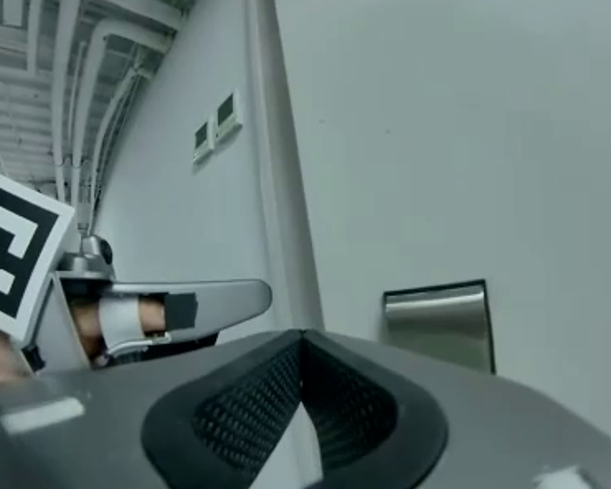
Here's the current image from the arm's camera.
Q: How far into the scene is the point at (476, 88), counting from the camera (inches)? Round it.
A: 5
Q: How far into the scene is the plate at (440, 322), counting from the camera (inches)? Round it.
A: 6
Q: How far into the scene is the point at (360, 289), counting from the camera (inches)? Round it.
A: 7
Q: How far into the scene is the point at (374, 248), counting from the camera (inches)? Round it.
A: 7
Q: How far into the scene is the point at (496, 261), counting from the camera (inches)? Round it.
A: 5
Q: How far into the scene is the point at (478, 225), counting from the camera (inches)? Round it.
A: 5
